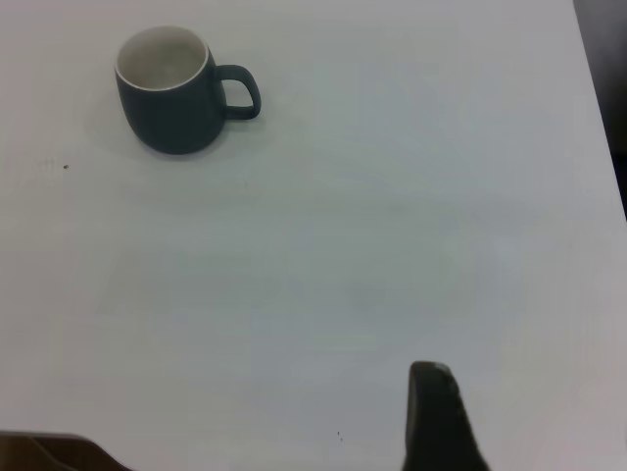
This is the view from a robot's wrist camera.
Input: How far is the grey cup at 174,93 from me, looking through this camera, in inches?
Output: 19.6
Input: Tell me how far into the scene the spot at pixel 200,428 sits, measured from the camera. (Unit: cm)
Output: 45.0
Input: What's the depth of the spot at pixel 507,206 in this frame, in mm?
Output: 541
